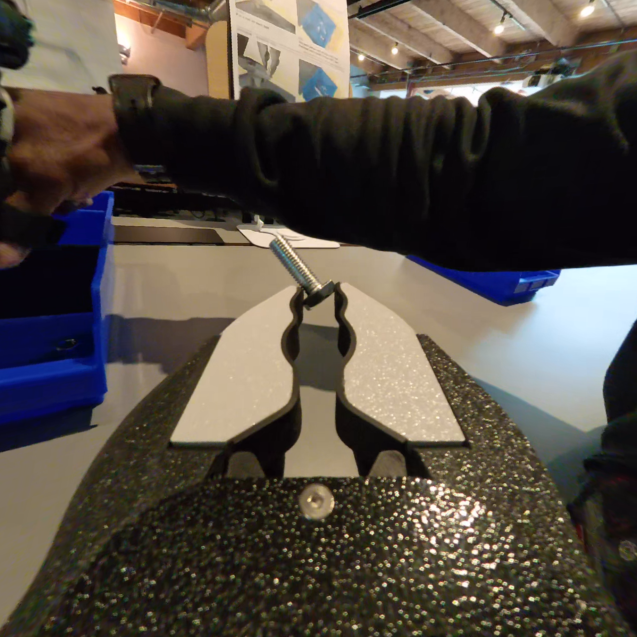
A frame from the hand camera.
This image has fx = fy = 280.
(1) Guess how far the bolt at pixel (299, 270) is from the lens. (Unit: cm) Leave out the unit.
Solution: 13.2
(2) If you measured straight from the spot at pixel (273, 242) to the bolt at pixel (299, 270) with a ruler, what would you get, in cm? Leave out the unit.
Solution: 1.9
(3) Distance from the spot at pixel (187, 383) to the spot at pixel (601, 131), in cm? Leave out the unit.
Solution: 27.6
